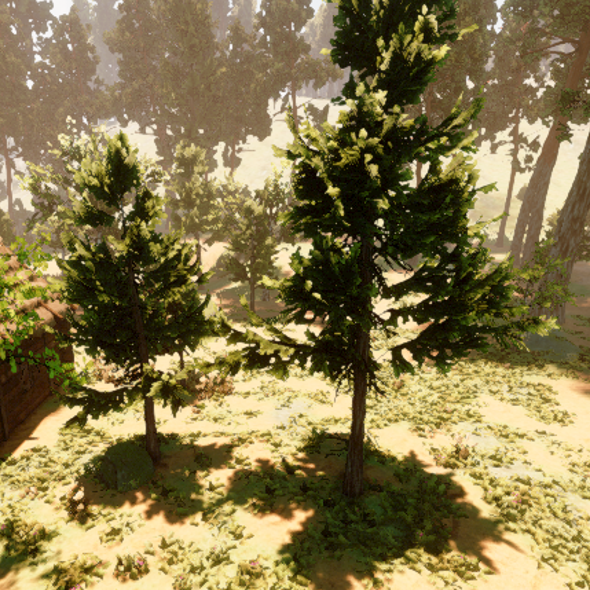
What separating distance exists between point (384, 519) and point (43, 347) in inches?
572

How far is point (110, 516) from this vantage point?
33.1ft

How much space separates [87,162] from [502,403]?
53.8 ft

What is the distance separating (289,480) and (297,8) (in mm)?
54951

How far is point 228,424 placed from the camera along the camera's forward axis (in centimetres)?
1611

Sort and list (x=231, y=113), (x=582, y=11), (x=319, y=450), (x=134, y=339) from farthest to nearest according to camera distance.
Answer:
(x=231, y=113) > (x=582, y=11) > (x=319, y=450) > (x=134, y=339)

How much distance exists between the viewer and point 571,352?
23524mm

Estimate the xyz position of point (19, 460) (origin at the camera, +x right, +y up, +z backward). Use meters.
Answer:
(-8.68, -5.19, -12.44)

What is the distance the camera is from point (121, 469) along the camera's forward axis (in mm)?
11425

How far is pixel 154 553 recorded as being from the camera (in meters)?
9.06

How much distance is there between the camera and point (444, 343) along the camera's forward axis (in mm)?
9738

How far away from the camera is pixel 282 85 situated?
56486 millimetres

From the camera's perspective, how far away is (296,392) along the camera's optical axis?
19.5m

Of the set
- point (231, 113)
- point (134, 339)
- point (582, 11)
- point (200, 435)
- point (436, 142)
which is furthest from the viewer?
point (231, 113)

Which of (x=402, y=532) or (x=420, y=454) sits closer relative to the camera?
(x=402, y=532)

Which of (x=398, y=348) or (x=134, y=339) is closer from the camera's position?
(x=398, y=348)

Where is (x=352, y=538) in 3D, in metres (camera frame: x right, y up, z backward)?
(1.32, -5.66, -9.73)

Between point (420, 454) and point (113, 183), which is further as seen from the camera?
point (420, 454)

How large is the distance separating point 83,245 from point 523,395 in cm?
1714

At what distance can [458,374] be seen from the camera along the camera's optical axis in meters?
20.7

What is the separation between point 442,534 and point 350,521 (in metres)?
2.07

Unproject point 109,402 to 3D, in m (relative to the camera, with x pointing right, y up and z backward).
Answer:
(-5.01, -2.90, -11.09)

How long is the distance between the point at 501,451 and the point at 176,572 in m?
10.3
